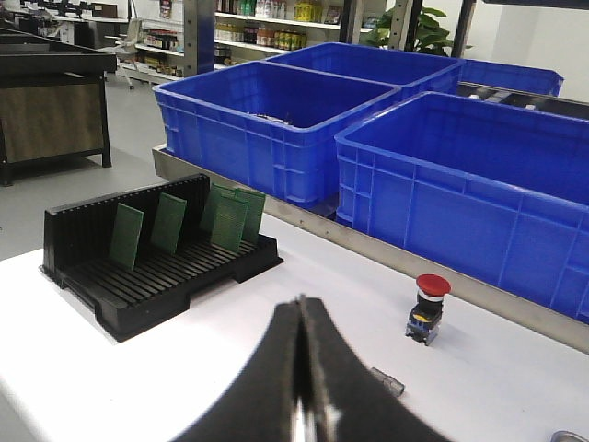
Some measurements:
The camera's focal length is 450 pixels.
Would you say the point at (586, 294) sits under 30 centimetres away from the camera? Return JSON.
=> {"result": false}
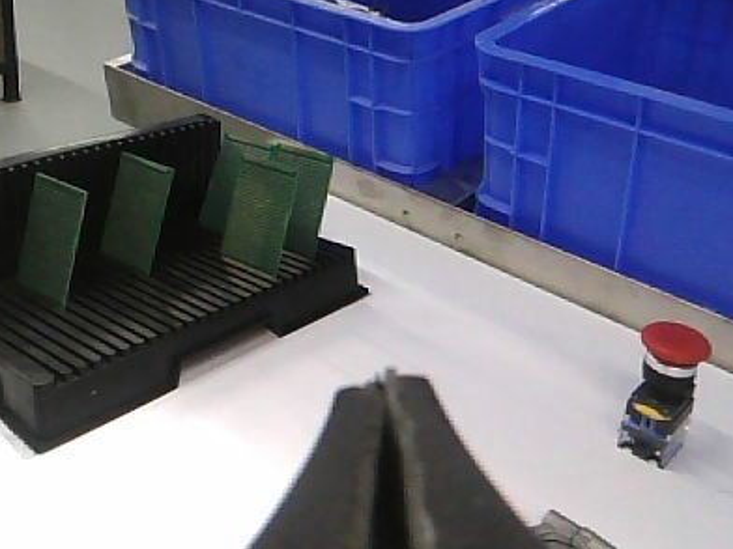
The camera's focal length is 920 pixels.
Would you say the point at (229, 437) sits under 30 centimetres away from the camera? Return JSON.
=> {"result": false}
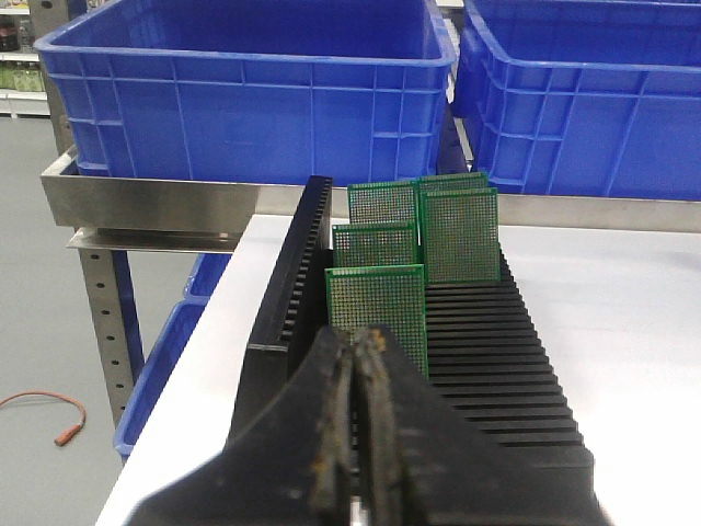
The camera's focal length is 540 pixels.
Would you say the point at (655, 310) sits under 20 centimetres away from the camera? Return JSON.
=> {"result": false}
